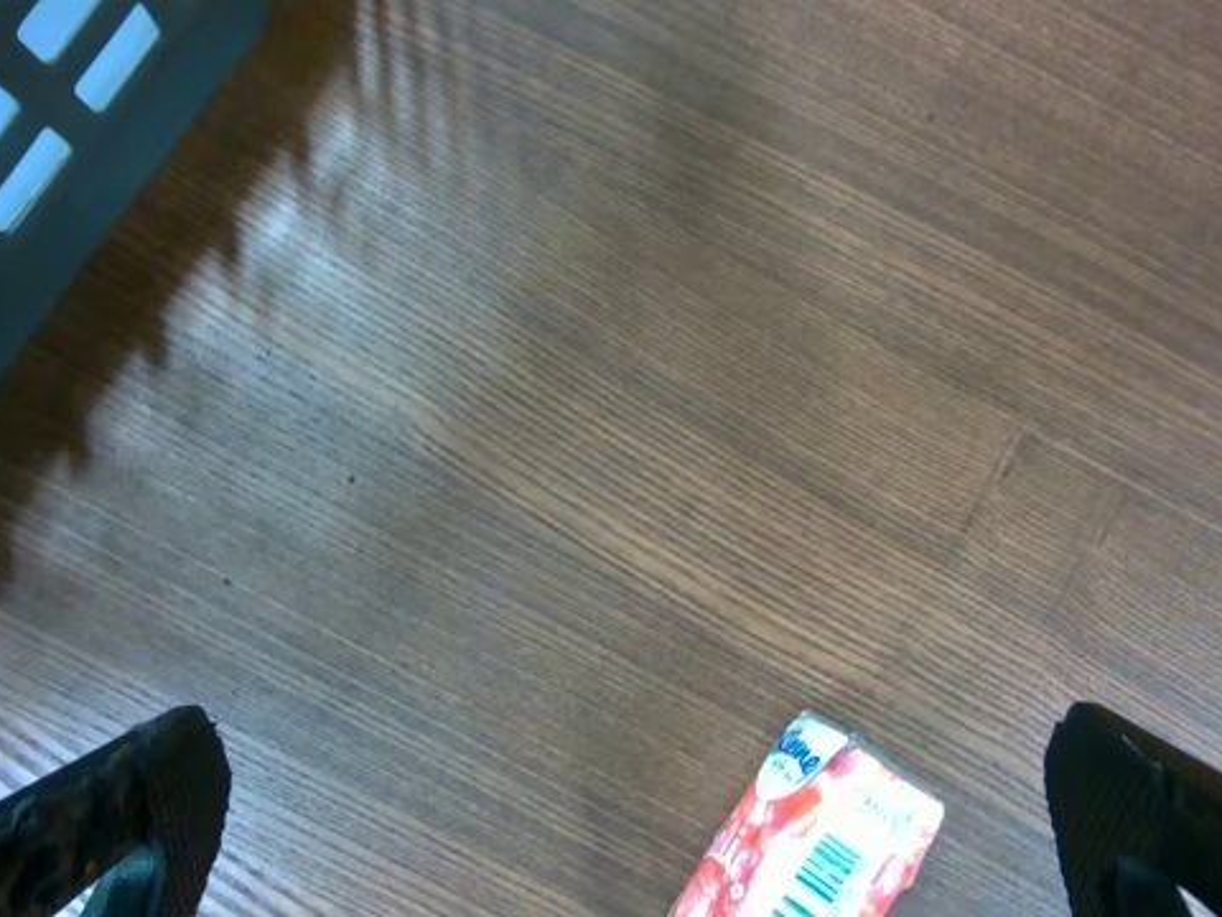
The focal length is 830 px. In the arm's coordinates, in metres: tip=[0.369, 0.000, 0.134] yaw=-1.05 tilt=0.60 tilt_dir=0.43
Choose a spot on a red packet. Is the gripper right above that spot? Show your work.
Red packet: pixel (823, 841)
Where the gripper would land: (605, 647)
Gap right in the image ~ 0.050 m
Gap up in the image ~ -0.040 m
Image right, in the arm's axes = (cos(yaw), sin(yaw)) = (cos(-1.05), sin(-1.05)) = (0.498, -0.867)
Image up, in the arm's axes = (-sin(yaw), cos(yaw)) = (0.867, 0.498)
Move = gap right * image right + gap up * image up = 0.050 * (0.498, -0.867) + (-0.040) * (0.867, 0.498) = (-0.010, -0.063) m
New position = tip + move = (0.369, 0.000) + (-0.010, -0.063) = (0.359, -0.063) m
Distance to move = sqrt((-0.010)**2 + (-0.063)**2) = 0.064 m
Lined up (within 0.02 m)? 0.064 >= 0.02, so no
